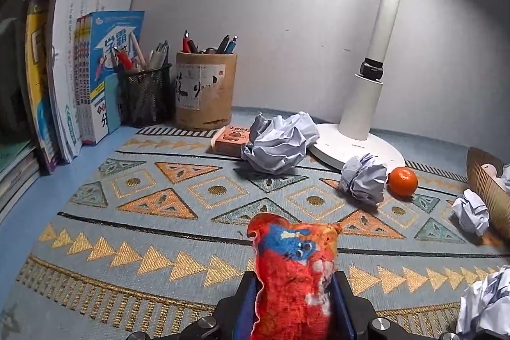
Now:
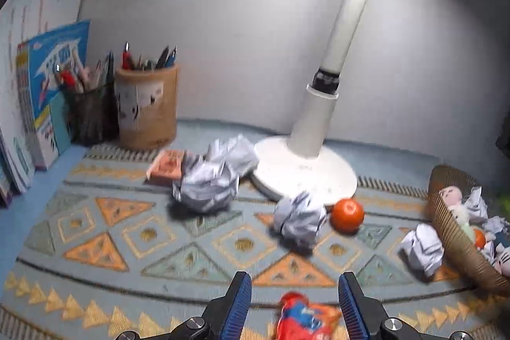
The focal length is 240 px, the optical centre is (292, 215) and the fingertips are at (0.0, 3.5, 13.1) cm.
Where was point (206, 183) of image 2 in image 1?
[279, 143]
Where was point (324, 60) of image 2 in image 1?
[369, 50]
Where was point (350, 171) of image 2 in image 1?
[397, 152]
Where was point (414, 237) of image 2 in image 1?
[464, 200]
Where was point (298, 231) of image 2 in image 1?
[367, 185]
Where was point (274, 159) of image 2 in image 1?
[330, 138]
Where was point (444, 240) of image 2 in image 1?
[488, 206]
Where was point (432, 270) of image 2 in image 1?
[481, 230]
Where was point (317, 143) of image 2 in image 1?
[366, 126]
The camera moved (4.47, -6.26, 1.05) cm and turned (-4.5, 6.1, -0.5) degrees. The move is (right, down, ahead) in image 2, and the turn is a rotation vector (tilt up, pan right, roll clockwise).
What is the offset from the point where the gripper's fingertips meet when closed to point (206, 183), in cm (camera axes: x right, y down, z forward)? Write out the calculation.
Match in image 1: (279, 143)
Lens distortion: small
With the camera's turn undone = (279, 143) rotated by (4.5, -6.1, 0.5) degrees = (253, 121)
Disparity in y = 121 − 183 = -62 px
Pixels from centre = 121 − 215 = -94 px
Depth = (focal length × move down − pixels from centre × move ahead) / disparity = (240 × (-6.26) − (-94) × 1.05) / (-62) = (-1502.4 − (-98.7)) / (-62) = -1403.7 / (-62) = 22.6 cm
Right of the camera ≈ -8.5 cm
Down from the camera ≈ -3.2 cm
Offset = (right, down, depth) − fingertips = (-8.5, -3.2, 22.6) − (0.0, 3.5, 13.1) = (-8.5, -6.7, 9.5) cm
Between the fingers? no
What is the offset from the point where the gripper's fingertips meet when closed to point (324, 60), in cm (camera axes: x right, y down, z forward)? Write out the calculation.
Match in image 1: (369, 50)
Lens distortion: too large to triangulate
Depth by eye ≈ 25.7 cm
Right of the camera ≈ 4.0 cm
Down from the camera ≈ -19.7 cm
Offset = (right, down, depth) − fingertips = (4.0, -19.7, 25.7) − (0.0, 3.5, 13.1) = (4.0, -23.2, 12.6) cm
Between the fingers? no
